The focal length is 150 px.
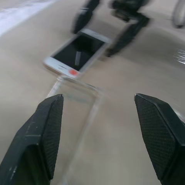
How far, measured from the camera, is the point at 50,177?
0.068 metres

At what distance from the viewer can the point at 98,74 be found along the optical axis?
0.688 ft

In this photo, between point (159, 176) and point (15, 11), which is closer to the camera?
point (159, 176)

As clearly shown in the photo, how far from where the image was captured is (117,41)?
0.231 meters

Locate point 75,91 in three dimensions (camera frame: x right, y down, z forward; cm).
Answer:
(-2.2, -0.1, 19.1)

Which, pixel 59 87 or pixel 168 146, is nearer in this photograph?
pixel 168 146

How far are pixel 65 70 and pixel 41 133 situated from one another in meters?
0.153

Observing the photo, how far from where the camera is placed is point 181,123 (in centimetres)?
6.6

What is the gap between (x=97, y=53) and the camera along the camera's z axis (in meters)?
0.237

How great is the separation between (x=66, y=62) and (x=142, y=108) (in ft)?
0.485

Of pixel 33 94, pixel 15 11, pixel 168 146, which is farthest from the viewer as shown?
pixel 15 11

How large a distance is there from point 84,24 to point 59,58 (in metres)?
0.083

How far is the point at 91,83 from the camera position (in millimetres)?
197

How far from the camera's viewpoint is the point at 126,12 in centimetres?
23.9

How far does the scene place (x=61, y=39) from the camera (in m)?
0.247

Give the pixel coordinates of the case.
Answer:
(78, 100)

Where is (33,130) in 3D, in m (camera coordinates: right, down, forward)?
(-0.024, 0.016, 0.061)
